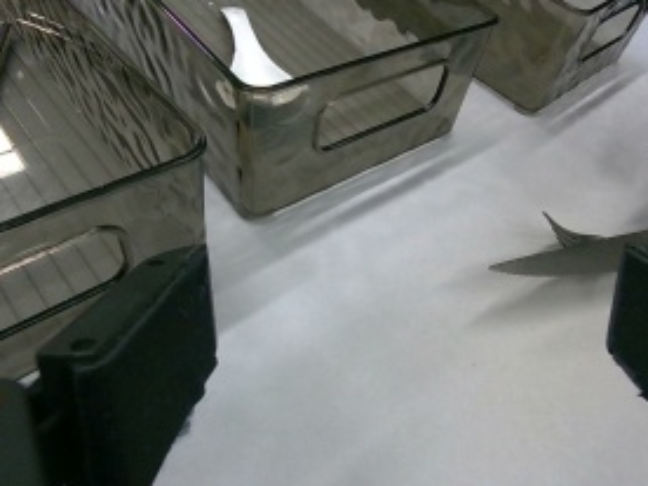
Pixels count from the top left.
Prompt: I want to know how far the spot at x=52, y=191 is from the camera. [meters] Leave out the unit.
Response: 0.245

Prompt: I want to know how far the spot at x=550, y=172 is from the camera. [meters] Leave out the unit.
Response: 0.304

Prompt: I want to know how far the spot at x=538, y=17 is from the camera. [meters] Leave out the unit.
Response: 0.298

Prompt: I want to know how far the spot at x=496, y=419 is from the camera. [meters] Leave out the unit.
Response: 0.201

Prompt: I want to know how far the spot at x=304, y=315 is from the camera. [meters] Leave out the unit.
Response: 0.223

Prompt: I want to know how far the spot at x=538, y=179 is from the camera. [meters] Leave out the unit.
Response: 0.298

